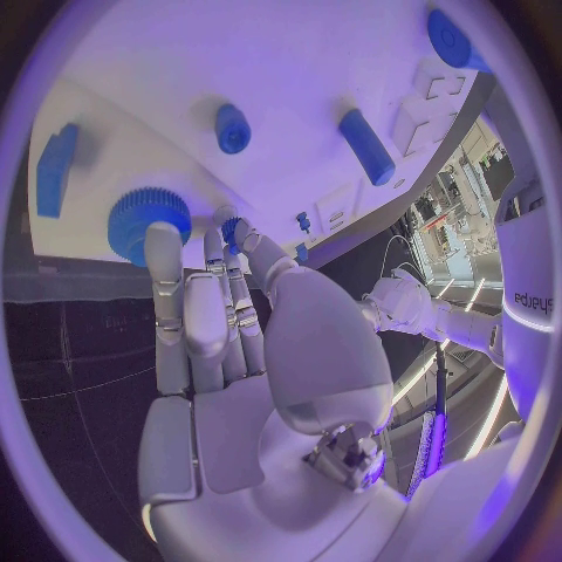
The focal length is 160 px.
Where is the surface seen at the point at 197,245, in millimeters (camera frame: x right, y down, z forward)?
(-82, -29, 151)

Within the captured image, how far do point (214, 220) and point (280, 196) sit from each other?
60 millimetres

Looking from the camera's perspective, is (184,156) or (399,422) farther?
(399,422)

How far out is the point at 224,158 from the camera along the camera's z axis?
0.069 metres

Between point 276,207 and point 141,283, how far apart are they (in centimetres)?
19.2

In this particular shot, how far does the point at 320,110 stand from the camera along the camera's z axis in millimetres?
62

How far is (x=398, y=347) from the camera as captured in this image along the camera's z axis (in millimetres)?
1110

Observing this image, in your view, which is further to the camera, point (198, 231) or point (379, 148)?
point (198, 231)

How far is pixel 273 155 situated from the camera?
0.080 meters

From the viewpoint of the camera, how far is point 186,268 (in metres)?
0.184

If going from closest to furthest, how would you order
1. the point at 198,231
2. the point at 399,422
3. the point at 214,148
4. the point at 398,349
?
the point at 214,148 → the point at 198,231 → the point at 398,349 → the point at 399,422

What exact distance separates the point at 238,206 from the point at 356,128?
3.98 inches

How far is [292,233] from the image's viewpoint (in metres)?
0.232

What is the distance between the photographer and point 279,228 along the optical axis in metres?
0.200

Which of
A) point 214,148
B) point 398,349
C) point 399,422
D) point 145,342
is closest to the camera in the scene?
point 214,148

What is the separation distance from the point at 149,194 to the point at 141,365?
75.8 cm

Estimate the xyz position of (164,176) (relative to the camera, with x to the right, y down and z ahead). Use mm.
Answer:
(-64, -48, 70)

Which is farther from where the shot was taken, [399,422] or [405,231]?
[399,422]

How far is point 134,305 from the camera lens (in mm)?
559

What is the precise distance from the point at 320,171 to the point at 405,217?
78.2cm

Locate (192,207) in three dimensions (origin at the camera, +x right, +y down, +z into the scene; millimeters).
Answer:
(-62, -44, 104)

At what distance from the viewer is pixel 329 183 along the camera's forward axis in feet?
0.483

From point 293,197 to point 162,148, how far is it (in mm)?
119
